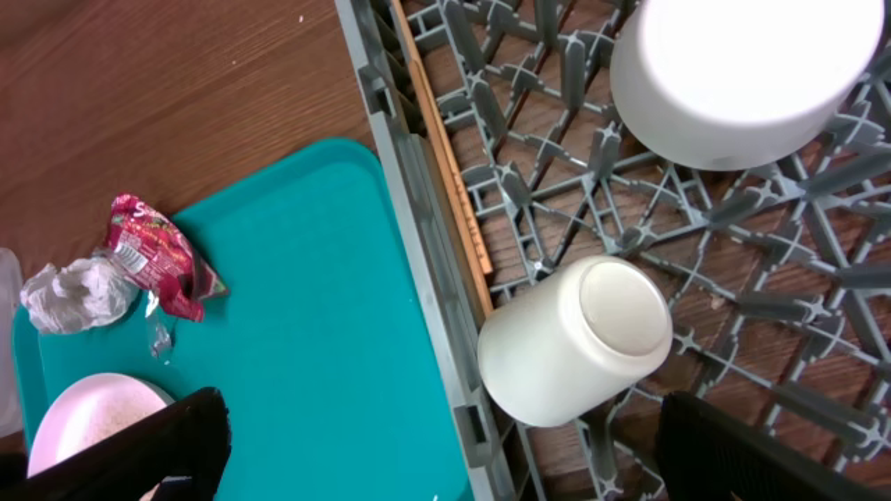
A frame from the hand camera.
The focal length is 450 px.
How far is the white cup at pixel (734, 70) from the tool's pointing line, up or down, in the wrist camera image?
Offset is 2.4 inches up.

Give the along-axis distance from the fingertip plane to the red snack wrapper at pixel (149, 249).
That'd be 10.7 inches.

How far ahead along the tool axis is the white cup at pixel (734, 70) from the TCP?
That'd be 5.9 inches.

The white cup at pixel (734, 70) is on the left or the right of the end effector?
Easy: right.

